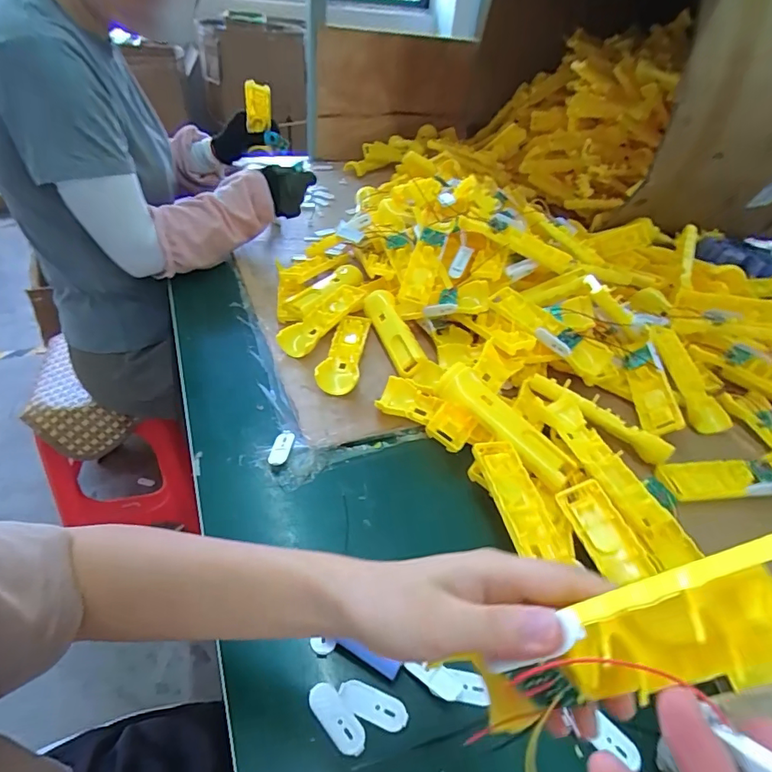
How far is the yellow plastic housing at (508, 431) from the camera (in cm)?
50.2
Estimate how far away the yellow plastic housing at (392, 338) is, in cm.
65.8
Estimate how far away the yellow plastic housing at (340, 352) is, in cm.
63.1
